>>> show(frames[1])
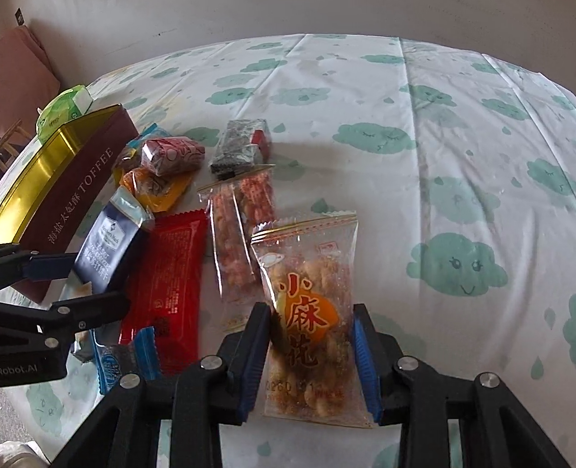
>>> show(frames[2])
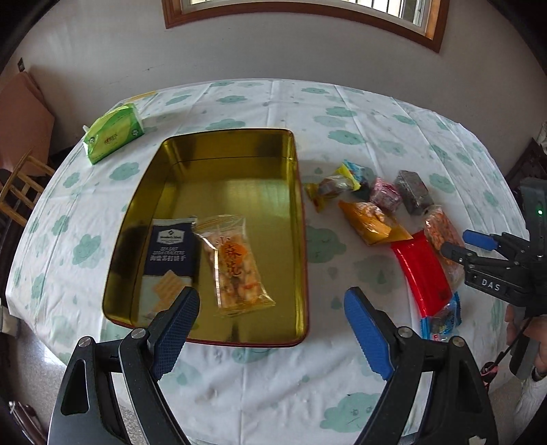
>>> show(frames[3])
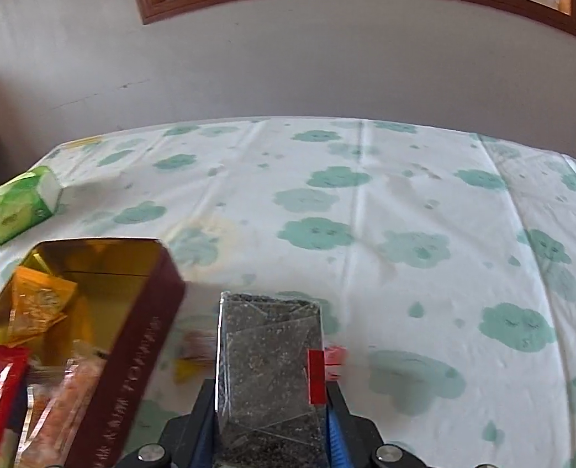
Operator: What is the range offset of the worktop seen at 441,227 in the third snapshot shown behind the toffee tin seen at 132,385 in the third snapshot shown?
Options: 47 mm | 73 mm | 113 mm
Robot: 113 mm
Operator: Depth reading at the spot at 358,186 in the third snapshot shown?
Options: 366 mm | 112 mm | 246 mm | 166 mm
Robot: 366 mm
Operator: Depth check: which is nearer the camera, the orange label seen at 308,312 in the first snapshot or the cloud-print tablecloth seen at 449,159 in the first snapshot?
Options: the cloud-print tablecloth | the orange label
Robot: the orange label
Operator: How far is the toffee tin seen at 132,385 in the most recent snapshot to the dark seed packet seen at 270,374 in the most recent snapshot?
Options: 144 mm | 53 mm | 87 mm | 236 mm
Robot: 144 mm
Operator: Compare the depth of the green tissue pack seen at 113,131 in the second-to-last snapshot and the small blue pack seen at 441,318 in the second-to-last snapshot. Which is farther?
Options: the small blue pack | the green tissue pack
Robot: the green tissue pack
